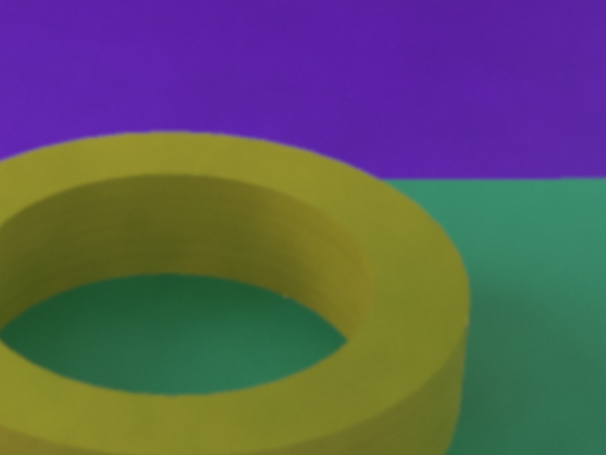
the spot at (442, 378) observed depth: 38.9 centimeters
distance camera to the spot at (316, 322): 43.9 centimeters
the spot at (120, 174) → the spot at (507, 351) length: 8.5 centimeters
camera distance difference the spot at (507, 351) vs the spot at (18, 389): 5.9 centimeters
